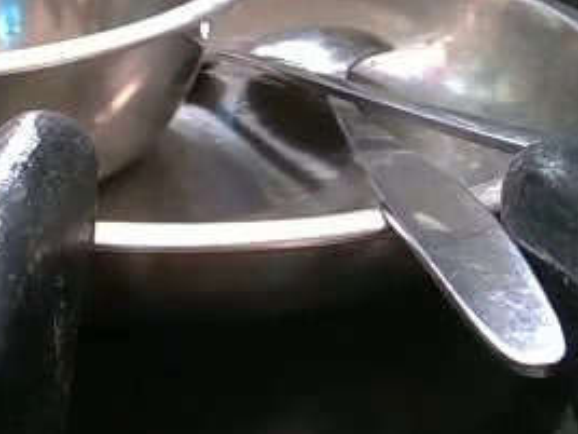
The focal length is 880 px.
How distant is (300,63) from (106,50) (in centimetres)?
7.3

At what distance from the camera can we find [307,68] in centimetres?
20.0

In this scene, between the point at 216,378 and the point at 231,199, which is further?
the point at 231,199

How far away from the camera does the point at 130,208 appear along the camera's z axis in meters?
0.180

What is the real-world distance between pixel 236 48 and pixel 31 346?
15.7 cm

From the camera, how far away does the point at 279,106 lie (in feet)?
0.688

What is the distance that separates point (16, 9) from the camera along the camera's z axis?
0.209 metres

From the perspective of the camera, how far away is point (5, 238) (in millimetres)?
68

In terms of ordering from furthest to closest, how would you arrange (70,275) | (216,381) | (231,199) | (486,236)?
1. (231,199)
2. (216,381)
3. (486,236)
4. (70,275)

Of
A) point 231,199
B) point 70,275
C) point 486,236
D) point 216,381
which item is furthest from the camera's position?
point 231,199

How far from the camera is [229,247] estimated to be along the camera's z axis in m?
0.118

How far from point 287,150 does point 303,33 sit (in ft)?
0.121

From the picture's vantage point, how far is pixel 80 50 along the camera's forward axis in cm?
13.7

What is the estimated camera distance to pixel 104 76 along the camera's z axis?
14.8cm

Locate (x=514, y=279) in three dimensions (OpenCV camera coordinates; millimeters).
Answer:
(25, 7, 101)

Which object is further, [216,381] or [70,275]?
[216,381]

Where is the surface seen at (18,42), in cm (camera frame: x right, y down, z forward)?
(-6.7, -4.4, 20.8)

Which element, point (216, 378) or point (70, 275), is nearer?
point (70, 275)

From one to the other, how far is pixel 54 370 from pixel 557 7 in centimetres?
17.7

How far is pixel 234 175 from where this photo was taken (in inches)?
7.69

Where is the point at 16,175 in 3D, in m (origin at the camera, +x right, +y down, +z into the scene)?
(-0.025, -0.004, 0.079)

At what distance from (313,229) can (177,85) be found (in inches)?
2.60

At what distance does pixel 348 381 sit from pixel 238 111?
0.095 meters
